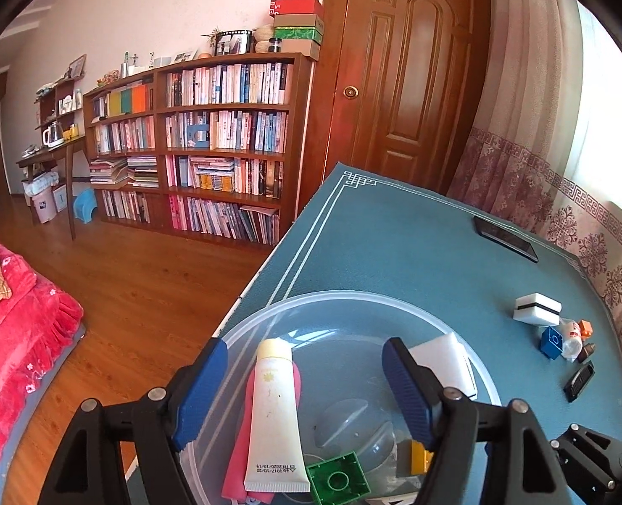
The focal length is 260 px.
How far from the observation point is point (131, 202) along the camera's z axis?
1.477 m

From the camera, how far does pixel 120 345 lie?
2.683 feet

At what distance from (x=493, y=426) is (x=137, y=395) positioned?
103.6 cm

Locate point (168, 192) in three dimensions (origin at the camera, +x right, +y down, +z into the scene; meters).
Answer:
(-0.859, -0.381, 1.372)

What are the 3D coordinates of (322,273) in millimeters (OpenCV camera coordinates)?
(12, 23, 285)

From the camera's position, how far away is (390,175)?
1288mm

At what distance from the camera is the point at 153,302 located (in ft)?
3.441

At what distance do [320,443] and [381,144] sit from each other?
4.348 ft

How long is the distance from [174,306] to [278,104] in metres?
1.044

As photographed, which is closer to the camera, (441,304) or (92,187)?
(441,304)

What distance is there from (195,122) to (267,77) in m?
0.458

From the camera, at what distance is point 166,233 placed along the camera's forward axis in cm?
151.2

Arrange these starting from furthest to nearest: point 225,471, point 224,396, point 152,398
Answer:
point 224,396 > point 225,471 > point 152,398

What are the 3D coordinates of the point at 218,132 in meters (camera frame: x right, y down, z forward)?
(-0.472, -0.634, 1.180)

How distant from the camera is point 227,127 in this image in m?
1.163

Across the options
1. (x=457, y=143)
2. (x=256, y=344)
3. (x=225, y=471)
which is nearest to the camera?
(x=225, y=471)

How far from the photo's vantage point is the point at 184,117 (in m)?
1.149

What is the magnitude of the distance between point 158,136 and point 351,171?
122.9 cm

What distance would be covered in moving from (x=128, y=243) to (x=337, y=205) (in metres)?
1.564

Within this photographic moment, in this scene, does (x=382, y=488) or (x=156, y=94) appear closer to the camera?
(x=382, y=488)

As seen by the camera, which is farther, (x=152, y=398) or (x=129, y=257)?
(x=129, y=257)

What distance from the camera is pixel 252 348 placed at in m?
0.173

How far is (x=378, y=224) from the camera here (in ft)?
1.272
